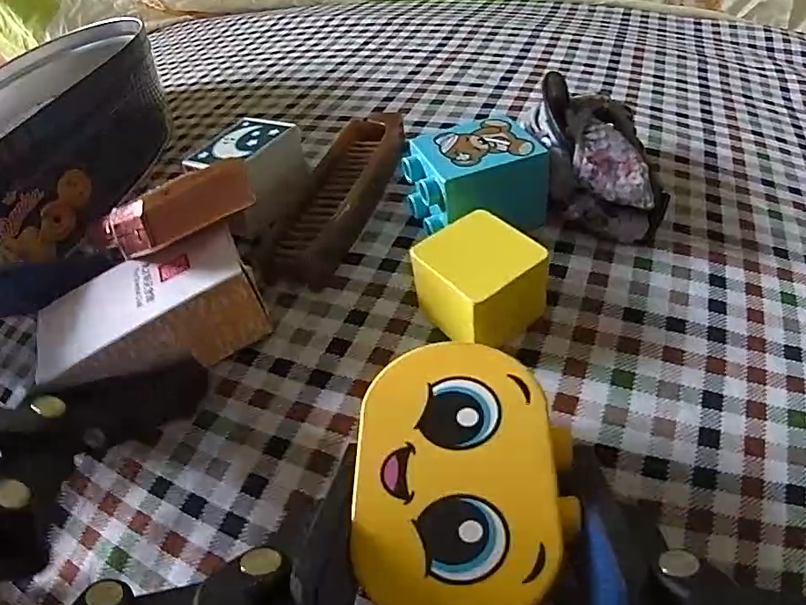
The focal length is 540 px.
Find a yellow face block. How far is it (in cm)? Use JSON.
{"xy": [455, 498], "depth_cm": 9.3}
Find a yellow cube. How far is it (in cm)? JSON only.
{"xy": [479, 275], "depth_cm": 14.2}
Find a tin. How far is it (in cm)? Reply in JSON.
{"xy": [11, 181], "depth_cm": 16.1}
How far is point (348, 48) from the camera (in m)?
0.33
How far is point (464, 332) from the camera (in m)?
0.15
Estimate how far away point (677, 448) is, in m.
0.13
